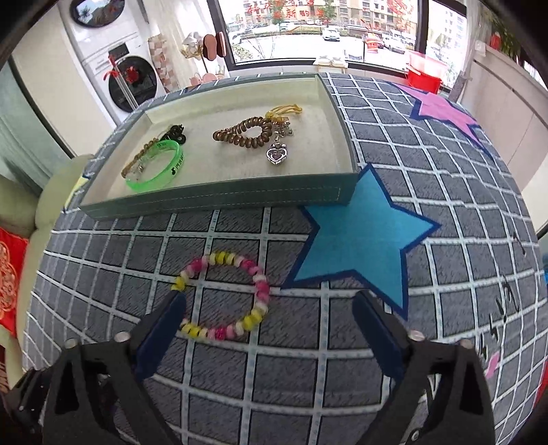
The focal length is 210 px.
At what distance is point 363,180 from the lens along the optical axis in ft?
0.545

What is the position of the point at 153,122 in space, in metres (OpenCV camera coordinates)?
(-0.195, -0.189, 0.282)

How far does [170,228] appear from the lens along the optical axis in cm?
17.2

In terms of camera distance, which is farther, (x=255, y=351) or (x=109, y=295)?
(x=109, y=295)

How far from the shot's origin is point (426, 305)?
0.109 m

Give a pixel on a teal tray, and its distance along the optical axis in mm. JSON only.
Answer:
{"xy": [219, 199], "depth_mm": 157}

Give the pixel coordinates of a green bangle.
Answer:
(154, 171)

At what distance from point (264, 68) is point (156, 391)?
83.35 inches

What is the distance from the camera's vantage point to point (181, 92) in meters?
0.350

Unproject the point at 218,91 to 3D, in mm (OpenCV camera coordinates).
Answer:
(-73, -207, 251)

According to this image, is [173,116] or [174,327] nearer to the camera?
[174,327]

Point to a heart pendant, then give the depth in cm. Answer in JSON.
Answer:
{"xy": [276, 154], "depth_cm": 18.5}

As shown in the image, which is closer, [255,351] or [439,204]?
[255,351]

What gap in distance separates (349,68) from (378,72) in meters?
0.274

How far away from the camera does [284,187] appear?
5.58 inches

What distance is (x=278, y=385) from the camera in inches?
4.05

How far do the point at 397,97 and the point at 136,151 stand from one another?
0.419 metres

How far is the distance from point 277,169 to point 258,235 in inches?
2.59

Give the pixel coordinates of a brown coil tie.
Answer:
(240, 134)

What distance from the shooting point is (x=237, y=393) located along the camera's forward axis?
0.337ft

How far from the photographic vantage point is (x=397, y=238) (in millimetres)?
137
